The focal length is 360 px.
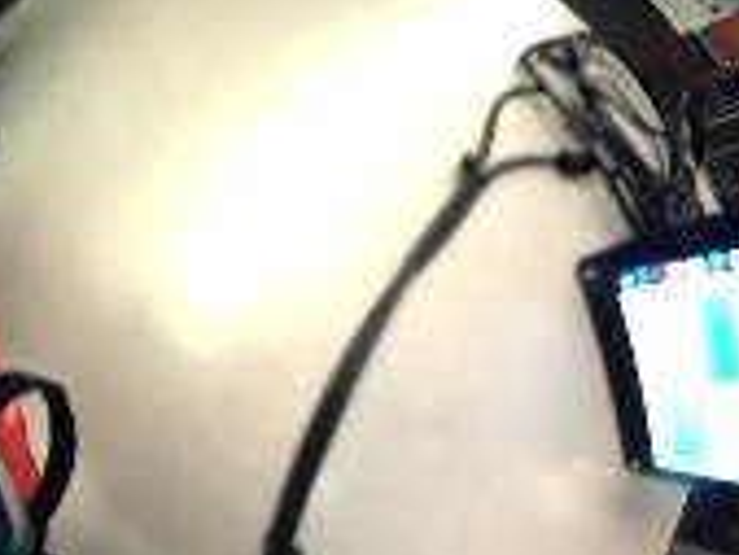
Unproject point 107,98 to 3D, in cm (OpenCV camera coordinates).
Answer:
(-11.1, -8.3, 11.6)

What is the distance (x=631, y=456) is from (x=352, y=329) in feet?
0.59

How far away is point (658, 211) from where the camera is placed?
170 millimetres

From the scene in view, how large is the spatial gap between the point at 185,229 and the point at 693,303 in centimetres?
19.9

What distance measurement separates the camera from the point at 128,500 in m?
0.08

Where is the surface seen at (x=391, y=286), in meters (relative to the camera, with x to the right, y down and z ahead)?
(0.008, 0.003, 0.130)

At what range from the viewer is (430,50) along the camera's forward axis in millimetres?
173

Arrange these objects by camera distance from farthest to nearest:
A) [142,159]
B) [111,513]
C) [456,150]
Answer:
[456,150]
[142,159]
[111,513]

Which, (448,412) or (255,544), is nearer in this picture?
(255,544)

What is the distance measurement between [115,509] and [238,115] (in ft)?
0.49

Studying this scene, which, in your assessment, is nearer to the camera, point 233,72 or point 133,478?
point 133,478

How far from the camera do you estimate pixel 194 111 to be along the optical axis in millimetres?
124

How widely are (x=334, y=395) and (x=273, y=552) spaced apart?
0.196 ft

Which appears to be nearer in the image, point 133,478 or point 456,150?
point 133,478

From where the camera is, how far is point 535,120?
18.6cm

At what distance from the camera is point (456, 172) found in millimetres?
153

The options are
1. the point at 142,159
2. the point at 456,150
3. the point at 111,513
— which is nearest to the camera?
the point at 111,513

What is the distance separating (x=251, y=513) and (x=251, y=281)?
0.08 meters

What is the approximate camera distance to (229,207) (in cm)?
11.8

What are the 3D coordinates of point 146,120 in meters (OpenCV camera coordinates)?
(-0.088, -0.067, 0.118)

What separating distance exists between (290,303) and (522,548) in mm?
148

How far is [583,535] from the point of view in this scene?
13.1 centimetres

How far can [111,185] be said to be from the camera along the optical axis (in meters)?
0.11
